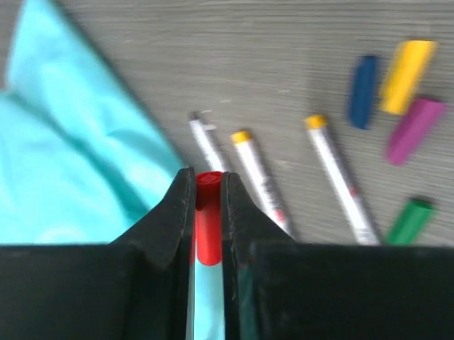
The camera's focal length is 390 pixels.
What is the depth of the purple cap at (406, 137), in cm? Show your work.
True span ≈ 4.0 cm
Opposite edges: (389, 162), (433, 101)
Apparent span = √((433 - 389)² + (162 - 101)²) = 75 px
Distance = focal length · true span / apparent span = 390 · 4.0 / 75 = 20.8 cm
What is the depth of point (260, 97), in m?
0.26
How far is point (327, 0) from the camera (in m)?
0.23
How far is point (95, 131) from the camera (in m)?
0.32
